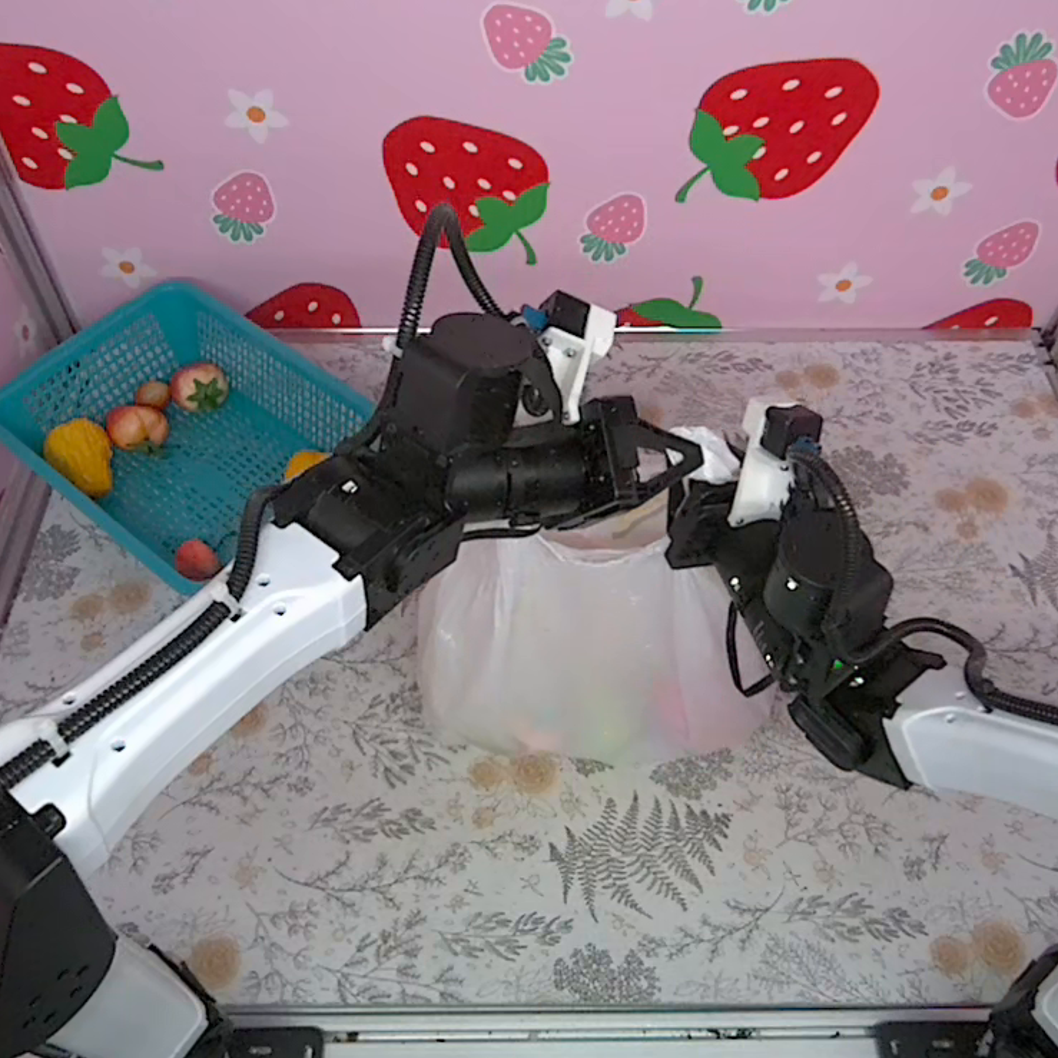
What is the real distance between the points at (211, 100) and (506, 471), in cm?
63.6
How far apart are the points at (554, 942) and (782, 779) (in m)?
0.24
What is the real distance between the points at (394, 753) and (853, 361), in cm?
68.8
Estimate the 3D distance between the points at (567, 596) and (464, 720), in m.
0.16
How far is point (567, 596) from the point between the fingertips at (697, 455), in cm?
14.6
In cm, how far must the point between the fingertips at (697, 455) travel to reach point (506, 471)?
15.8
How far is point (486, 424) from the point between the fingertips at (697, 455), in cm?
19.0
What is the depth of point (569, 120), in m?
1.06
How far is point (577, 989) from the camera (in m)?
0.80
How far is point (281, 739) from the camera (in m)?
0.93
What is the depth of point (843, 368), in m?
1.22
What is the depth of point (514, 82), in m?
1.03
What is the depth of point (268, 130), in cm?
107.2
